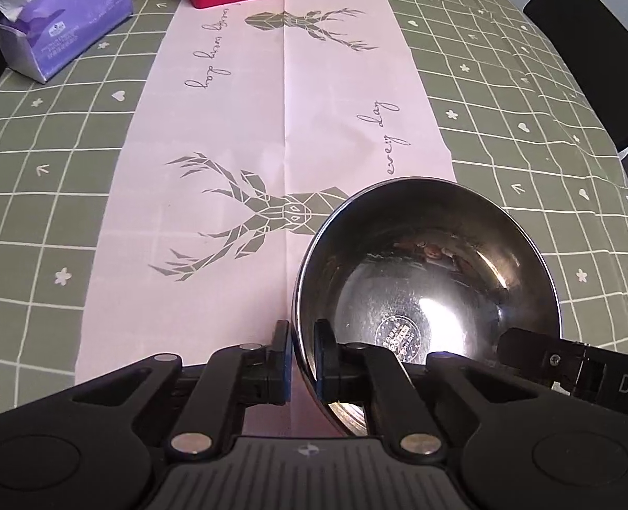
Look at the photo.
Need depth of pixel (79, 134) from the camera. The range from the camera to pixel (79, 134) is 11.9 in.
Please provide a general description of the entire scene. A shiny, dark grey bowl is positioned by a black gripper above a surface covered with a green cloth bearing a white grid, small hearts, flowers and arrows. A pale pink strip printed with geometric deer heads and cursive lettering runs along the middle. A purple package lies in the upper left corner, and part of a red object is visible at the top edge.
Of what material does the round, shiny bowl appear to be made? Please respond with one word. Metal
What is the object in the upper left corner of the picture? It is a purple package that resembles a pack of tissues.
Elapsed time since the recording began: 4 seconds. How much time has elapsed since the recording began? The elapsed time is 4 seconds.
